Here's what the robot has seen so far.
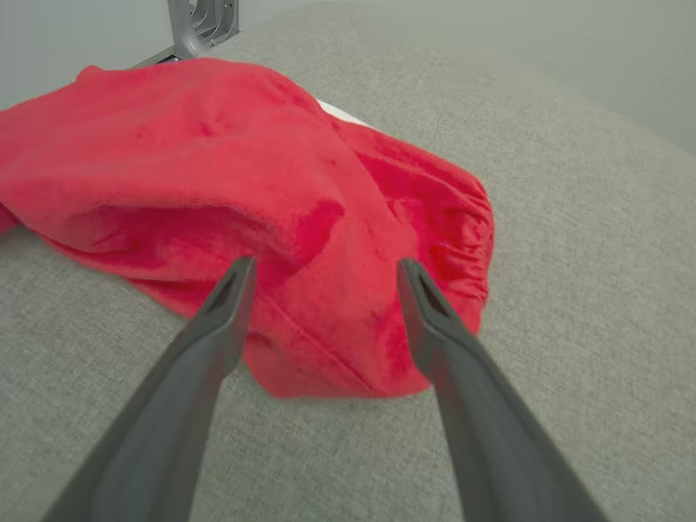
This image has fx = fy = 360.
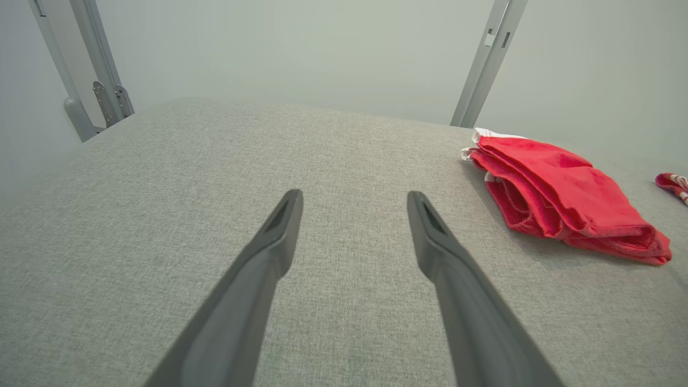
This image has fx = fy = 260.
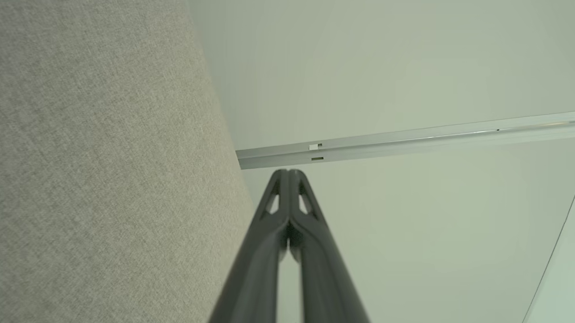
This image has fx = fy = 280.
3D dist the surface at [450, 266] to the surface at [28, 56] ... 117 centimetres.
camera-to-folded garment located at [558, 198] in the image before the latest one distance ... 20 centimetres.
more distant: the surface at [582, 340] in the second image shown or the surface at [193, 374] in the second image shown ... The surface at [582, 340] in the second image shown.
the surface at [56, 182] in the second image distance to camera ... 24 centimetres.
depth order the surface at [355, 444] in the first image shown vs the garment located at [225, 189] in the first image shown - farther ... The surface at [355, 444] in the first image shown.
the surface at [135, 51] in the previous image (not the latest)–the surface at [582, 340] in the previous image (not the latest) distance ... 102 centimetres.
